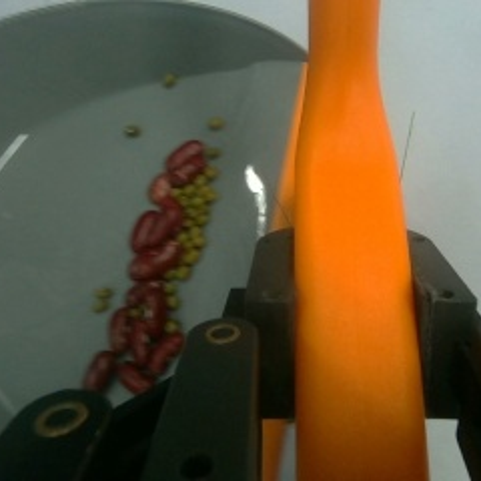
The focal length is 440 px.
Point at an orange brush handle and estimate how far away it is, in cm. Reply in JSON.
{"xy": [359, 397], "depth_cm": 7.3}
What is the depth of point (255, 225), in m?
0.162
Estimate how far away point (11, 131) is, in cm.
17.3
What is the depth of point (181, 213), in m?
0.162
